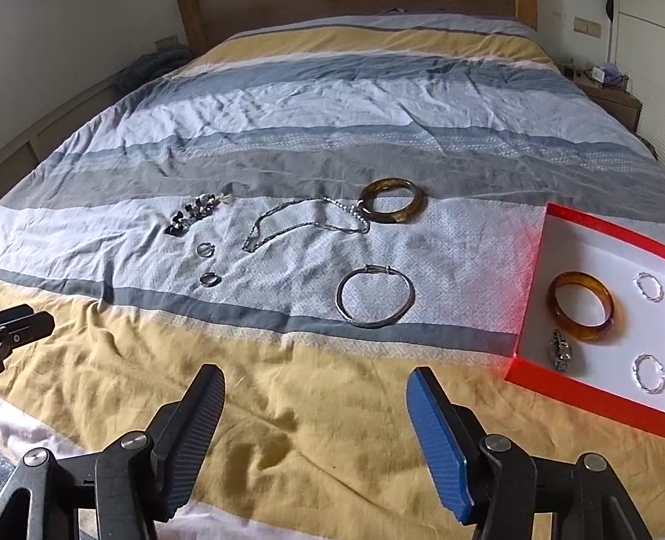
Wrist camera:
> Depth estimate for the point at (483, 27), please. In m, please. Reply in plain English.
1.106 m from the camera.
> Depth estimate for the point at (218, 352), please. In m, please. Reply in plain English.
0.298 m from the camera.
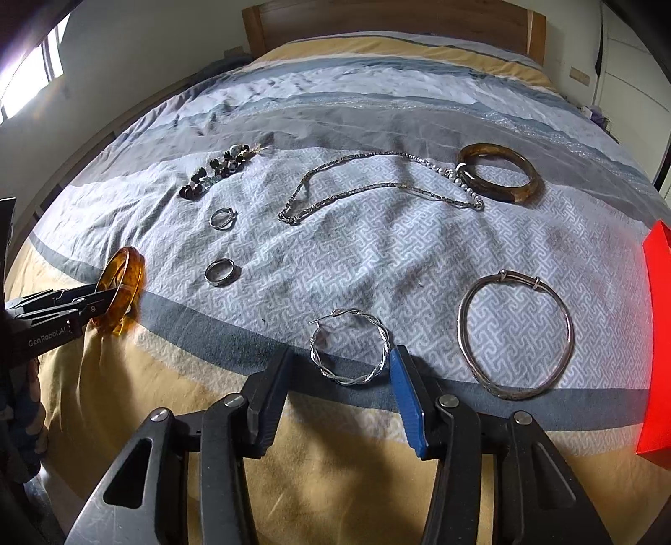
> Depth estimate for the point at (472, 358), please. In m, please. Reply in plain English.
0.105 m from the camera.
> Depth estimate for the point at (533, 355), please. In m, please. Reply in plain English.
0.099 m from the camera.
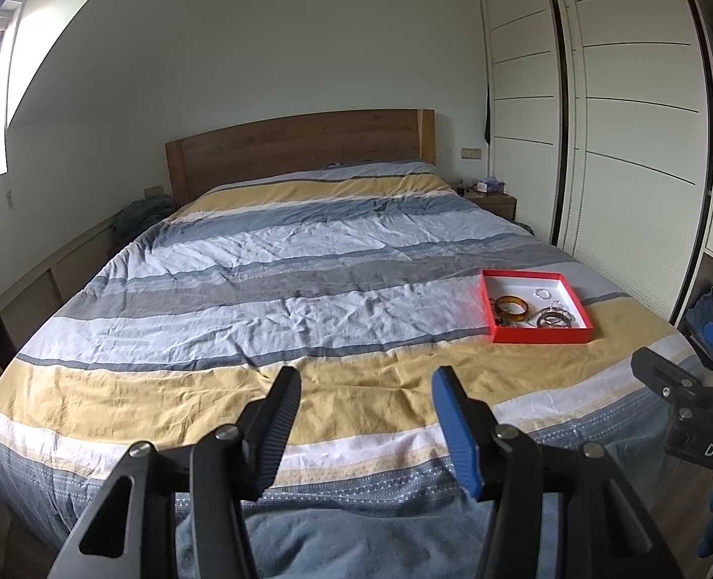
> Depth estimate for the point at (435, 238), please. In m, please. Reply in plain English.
0.956 m from the camera.
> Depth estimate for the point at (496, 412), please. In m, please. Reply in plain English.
0.364 m from the camera.
